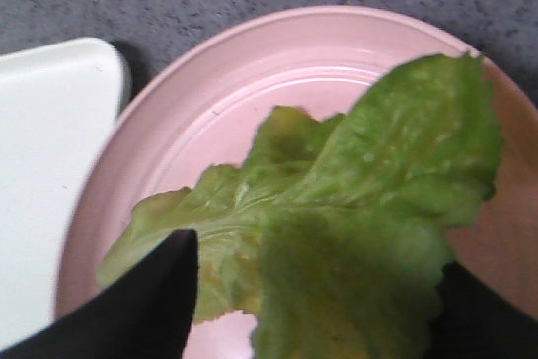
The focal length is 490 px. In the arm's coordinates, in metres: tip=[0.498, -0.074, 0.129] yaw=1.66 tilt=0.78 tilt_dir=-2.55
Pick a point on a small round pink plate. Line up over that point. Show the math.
Small round pink plate: at (312, 58)
Going straight down, the gripper lands at: (299, 267)
Gap right in the picture ≈ -0.018 m (measured parallel to the ground, though from here the point appears right of the landing spot)
Gap up in the picture ≈ 0.086 m
Picture right, in the arm's axes = (cos(yaw), sin(yaw)) = (cos(1.66), sin(1.66)) = (-0.089, 0.996)
Picture up, in the arm's axes = (-sin(yaw), cos(yaw)) = (-0.996, -0.089)
Move = gap right × picture right + gap up × picture up = -0.018 × (-0.089, 0.996) + 0.086 × (-0.996, -0.089) = (-0.084, -0.026) m
Target = tip + move = (0.498, -0.074) + (-0.084, -0.026) = (0.414, -0.100) m
Distance to move = √((-0.084)² + (-0.026)²) = 0.088 m
Lined up to begin with (within 0.02 m)? 0.088 ≥ 0.02, so no
